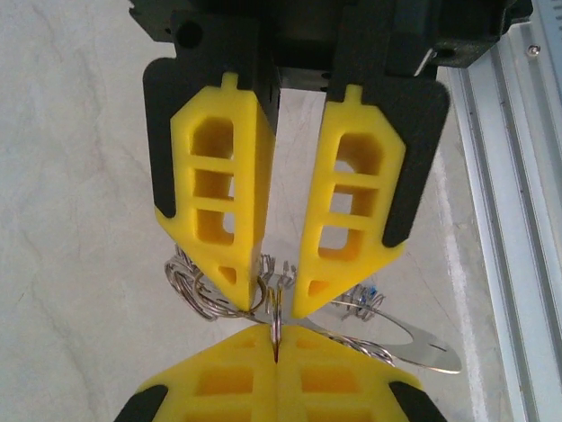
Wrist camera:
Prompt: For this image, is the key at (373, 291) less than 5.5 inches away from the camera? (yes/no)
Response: no

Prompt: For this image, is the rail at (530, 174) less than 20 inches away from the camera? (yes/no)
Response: yes

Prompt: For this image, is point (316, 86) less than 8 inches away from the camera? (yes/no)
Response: yes

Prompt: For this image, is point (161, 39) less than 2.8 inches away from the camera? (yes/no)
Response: no

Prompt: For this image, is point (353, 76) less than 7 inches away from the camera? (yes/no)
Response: yes

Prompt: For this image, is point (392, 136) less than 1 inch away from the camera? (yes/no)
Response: no

